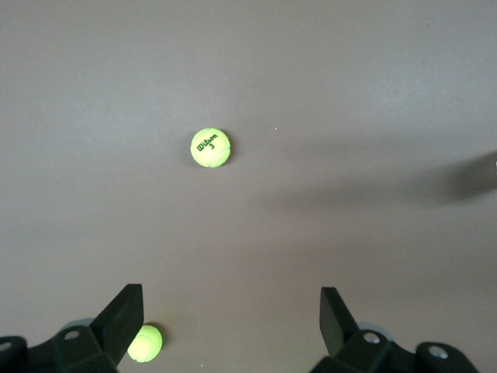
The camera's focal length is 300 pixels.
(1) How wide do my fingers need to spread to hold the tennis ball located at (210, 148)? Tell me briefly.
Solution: The span of the tennis ball located at (210, 148) from edge to edge is 6.8 centimetres.
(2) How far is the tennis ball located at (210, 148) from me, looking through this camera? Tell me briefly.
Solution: The tennis ball located at (210, 148) is at a depth of 50.6 centimetres.
